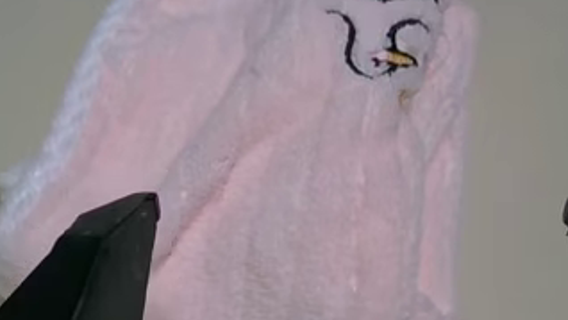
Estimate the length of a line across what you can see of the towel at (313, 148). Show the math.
True span: about 12.8 cm
Endpoints: (50, 129), (464, 160)
Apparent span = sqrt((464 - 50)^2 + (160 - 129)^2) = 415 px
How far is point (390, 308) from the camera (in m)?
0.171
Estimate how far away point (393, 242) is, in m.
0.178
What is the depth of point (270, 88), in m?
0.211
